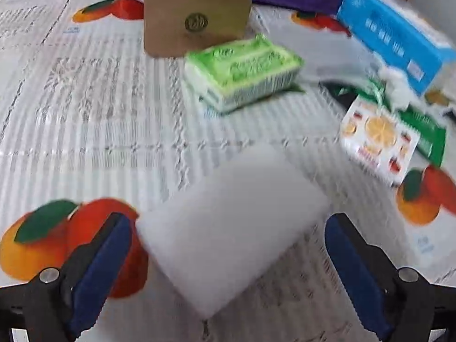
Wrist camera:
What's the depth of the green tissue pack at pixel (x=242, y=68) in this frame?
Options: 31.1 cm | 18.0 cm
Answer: 18.0 cm
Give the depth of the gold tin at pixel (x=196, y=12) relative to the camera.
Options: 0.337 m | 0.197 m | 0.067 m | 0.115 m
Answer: 0.197 m
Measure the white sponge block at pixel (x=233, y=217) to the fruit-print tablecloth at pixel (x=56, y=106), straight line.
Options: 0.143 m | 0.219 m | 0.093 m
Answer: 0.143 m
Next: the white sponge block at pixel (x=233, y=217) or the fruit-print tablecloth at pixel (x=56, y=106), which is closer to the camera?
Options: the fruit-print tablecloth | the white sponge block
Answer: the white sponge block
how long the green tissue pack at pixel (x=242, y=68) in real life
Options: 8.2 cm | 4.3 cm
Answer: 8.2 cm
